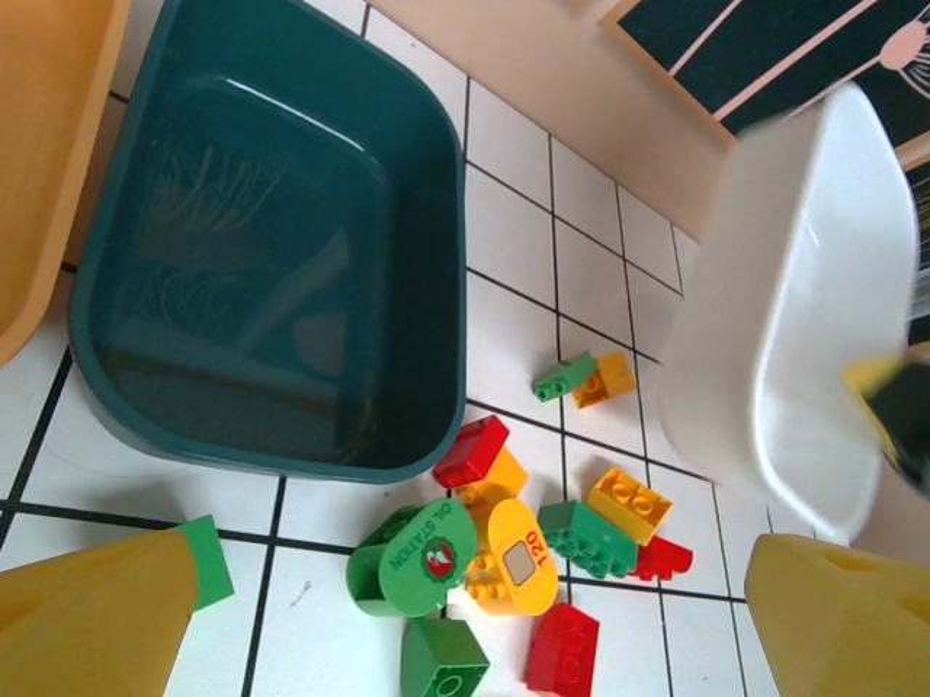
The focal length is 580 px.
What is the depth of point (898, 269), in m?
0.384
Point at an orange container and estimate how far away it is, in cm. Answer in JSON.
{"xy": [60, 44], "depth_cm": 27.2}
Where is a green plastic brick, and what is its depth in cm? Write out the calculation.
Pixel: (563, 378)
Opposite edges: (535, 395), (595, 359)
Apparent span = sqrt((595 - 535)**2 + (395 - 359)**2) = 70 px
True span ~ 5.0 cm
Distance = focal length * true span / apparent span = 580 * 5.0 / 70 = 41.4 cm
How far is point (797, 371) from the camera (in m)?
0.383
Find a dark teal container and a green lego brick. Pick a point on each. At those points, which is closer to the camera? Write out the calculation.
Dark teal container: at (269, 298), depth ~ 30.1 cm
Green lego brick: at (443, 664), depth ~ 26.1 cm
Compare the depths: 26.1 < 30.1
Closer: green lego brick
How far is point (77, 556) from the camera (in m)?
0.080
